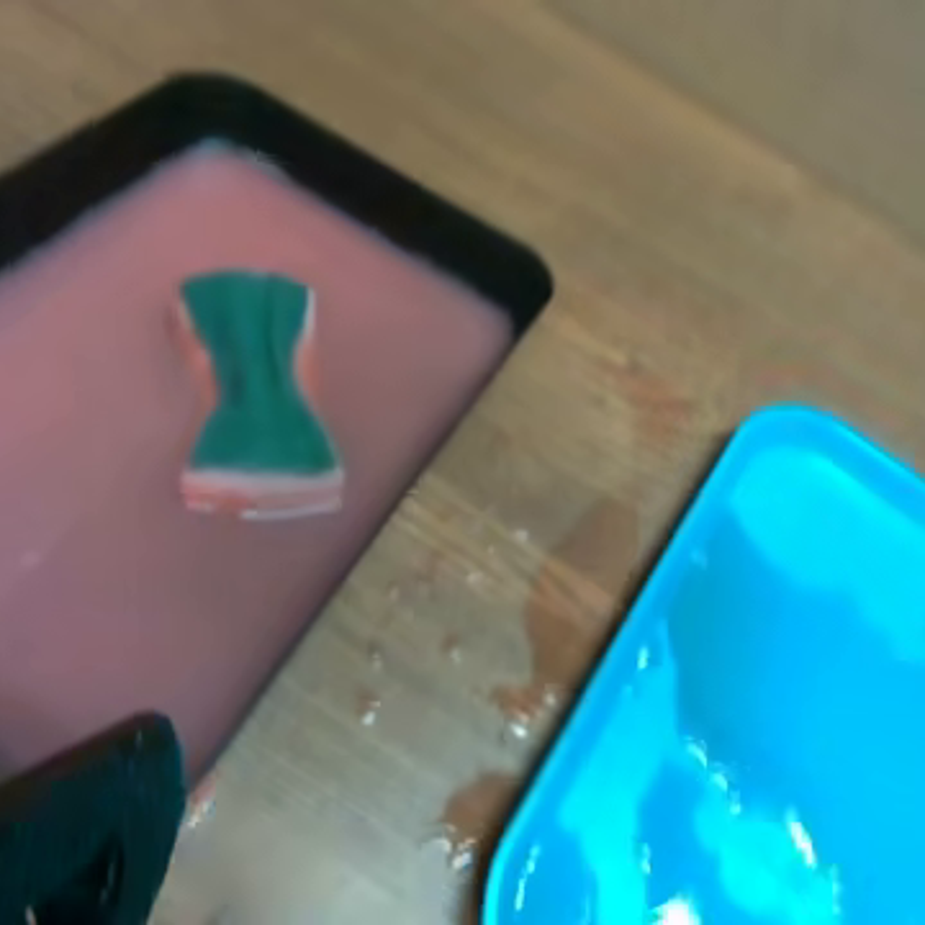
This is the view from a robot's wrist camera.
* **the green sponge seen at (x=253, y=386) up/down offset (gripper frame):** 3.3 centimetres down.
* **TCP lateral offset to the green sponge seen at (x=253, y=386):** 11.9 centimetres left.
